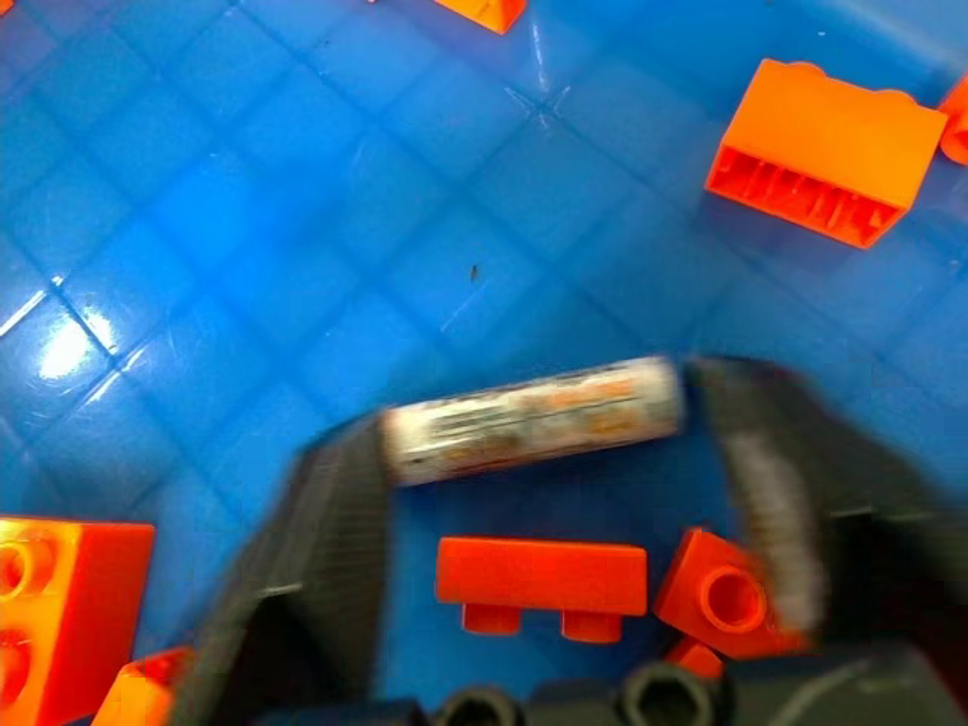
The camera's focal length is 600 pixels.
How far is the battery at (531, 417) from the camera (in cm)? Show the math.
Actual size ≈ 1.4 cm
Endpoints: (524, 382), (540, 461)
Size in pixels = √((540 - 524)² + (461 - 382)²) = 81 px
Depth = focal length · actual size / size in pixels = 600 · 1.4 / 81 = 10.4 cm
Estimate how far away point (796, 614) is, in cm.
7.2
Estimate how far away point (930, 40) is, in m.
0.116
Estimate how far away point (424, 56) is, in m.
0.138
